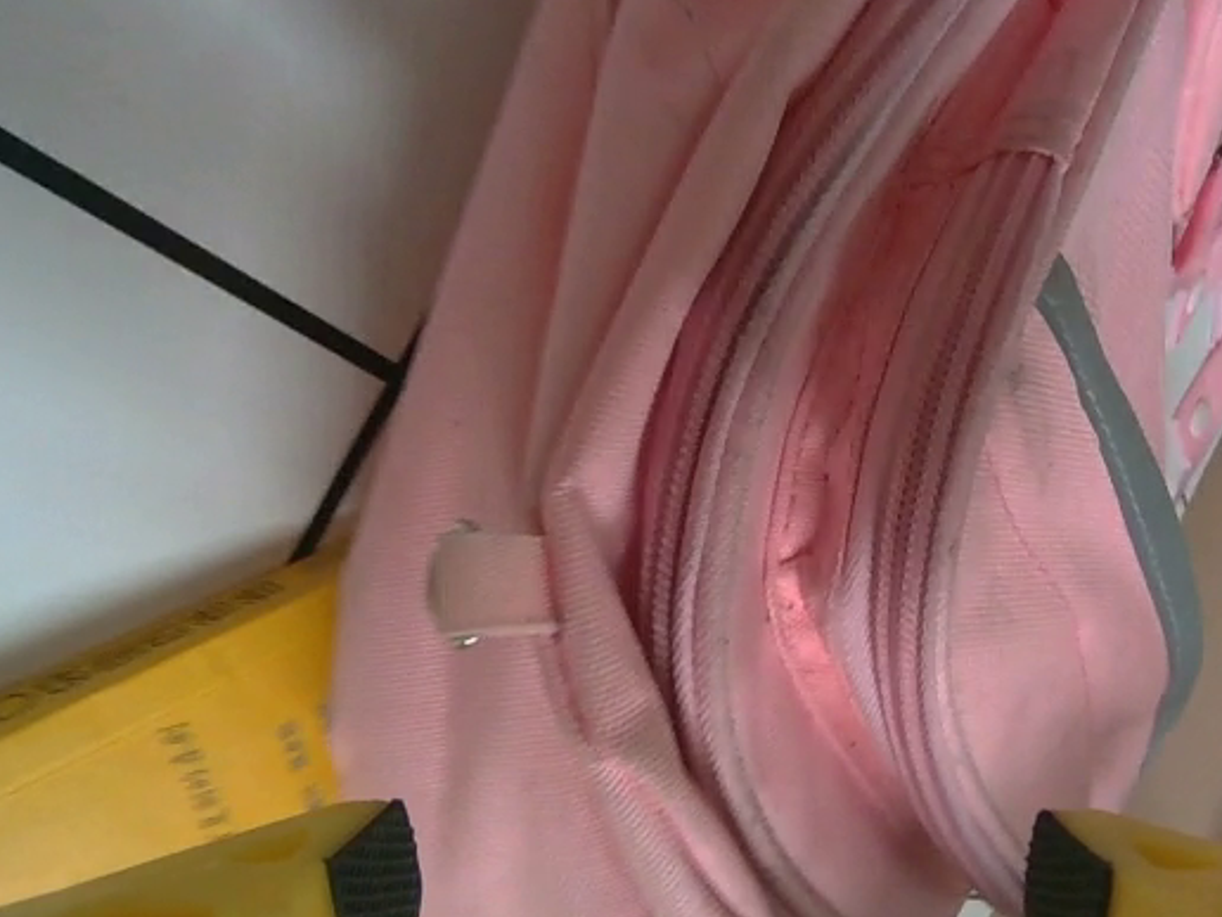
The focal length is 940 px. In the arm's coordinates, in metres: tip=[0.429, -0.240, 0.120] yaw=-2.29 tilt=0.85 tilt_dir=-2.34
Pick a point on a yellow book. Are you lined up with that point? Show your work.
Yellow book: at (119, 742)
Spot straight below the gripper: (232, 512)
Gap right in the image ≈ -0.029 m
Gap up in the image ≈ -0.024 m
Image right, in the arm's axes = (cos(yaw), sin(yaw)) = (cos(-2.29), sin(-2.29)) = (-0.659, -0.752)
Image up, in the arm's axes = (-sin(yaw), cos(yaw)) = (0.752, -0.659)
Move = gap right · image right + gap up · image up = -0.029 · (-0.659, -0.752) + (-0.024) · (0.752, -0.659) = (0.001, 0.038) m
Target = tip + move = (0.429, -0.240) + (0.001, 0.038) = (0.430, -0.202) m
Distance to move = √(0.001² + 0.038²) = 0.038 m
Lined up (within 0.02 m)? 0.038 ≥ 0.02, so no
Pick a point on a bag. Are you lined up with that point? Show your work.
Bag: at (853, 529)
Spot straight below the gripper: (232, 512)
Gap right in the image ≈ 0.044 m
Gap up in the image ≈ 0.012 m
Image right, in the arm's axes = (cos(yaw), sin(yaw)) = (cos(-2.29), sin(-2.29)) = (-0.659, -0.752)
Image up, in the arm's axes = (-sin(yaw), cos(yaw)) = (0.752, -0.659)
Move = gap right · image right + gap up · image up = 0.044 · (-0.659, -0.752) + 0.012 · (0.752, -0.659) = (-0.020, -0.041) m
Target = tip + move = (0.429, -0.240) + (-0.020, -0.041) = (0.409, -0.281) m
Distance to move = √((-0.020)² + (-0.041)²) = 0.046 m
Lined up (within 0.02 m)? 0.046 ≥ 0.02, so no
